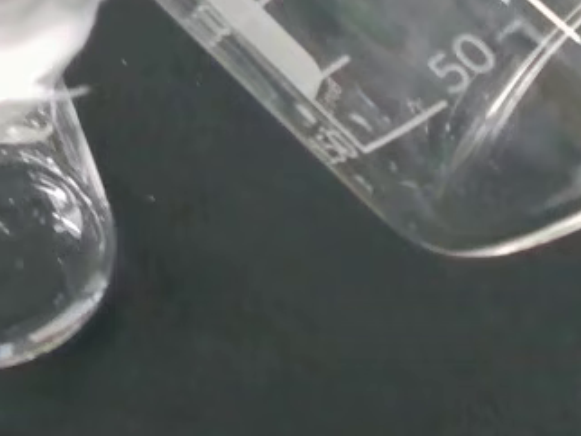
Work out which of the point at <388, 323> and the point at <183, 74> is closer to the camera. point at <388, 323>
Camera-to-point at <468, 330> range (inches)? 11.0
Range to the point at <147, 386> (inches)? 10.7
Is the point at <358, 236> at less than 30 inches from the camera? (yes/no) Yes.
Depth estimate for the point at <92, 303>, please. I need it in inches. 11.1
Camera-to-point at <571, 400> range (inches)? 10.5
